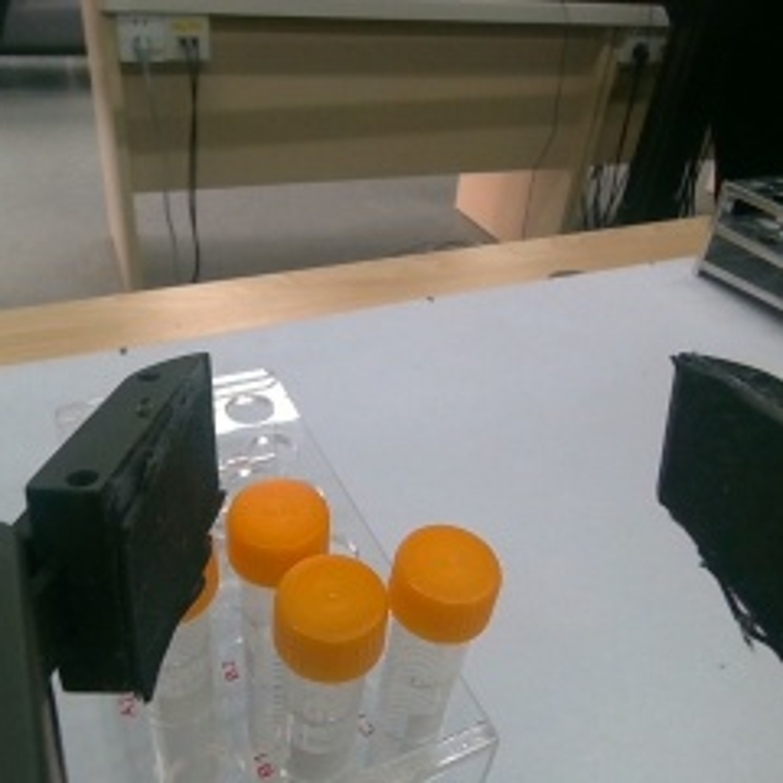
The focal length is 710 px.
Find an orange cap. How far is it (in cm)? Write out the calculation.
Pixel: (331, 595)
Edge pixels: (331, 556), (331, 680)
Apparent span = 680 - 556 = 124 px
True span ≈ 2.2 cm
Depth = focal length * true span / apparent span = 710 * 2.2 / 124 = 12.6 cm
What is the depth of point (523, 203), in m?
2.06
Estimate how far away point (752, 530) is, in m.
0.09
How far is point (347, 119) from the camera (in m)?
1.55
